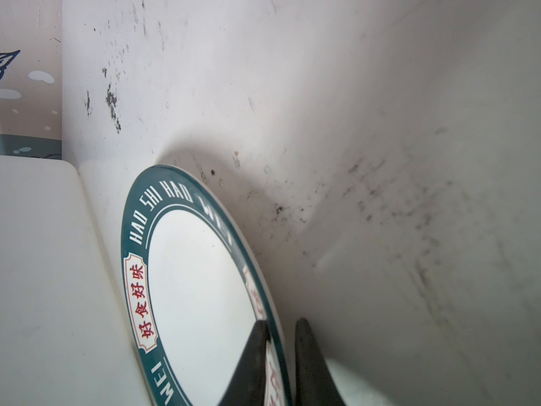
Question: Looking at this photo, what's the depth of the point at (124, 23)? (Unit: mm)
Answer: 186 millimeters

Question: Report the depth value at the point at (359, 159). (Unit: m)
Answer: 0.071 meters

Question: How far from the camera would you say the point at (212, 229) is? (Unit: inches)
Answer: 4.8 inches

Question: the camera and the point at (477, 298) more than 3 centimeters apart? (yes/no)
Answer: Yes

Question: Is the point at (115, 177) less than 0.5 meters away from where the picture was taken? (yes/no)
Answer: Yes

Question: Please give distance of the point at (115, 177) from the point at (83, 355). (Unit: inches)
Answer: 6.4 inches

